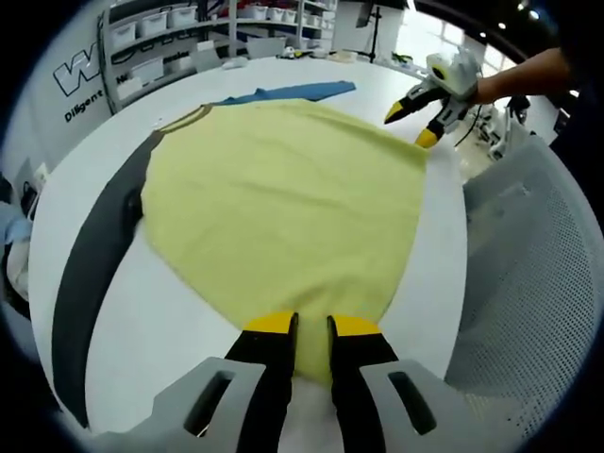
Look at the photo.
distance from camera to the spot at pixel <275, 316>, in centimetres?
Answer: about 10.5 centimetres
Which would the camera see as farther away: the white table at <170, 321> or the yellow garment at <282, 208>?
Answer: the yellow garment
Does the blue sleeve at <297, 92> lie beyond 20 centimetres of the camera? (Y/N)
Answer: Y
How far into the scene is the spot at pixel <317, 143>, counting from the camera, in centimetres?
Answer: about 24.7 centimetres
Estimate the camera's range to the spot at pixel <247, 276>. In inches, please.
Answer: about 5.3 inches
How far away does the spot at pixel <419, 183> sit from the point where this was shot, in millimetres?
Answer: about 217 millimetres
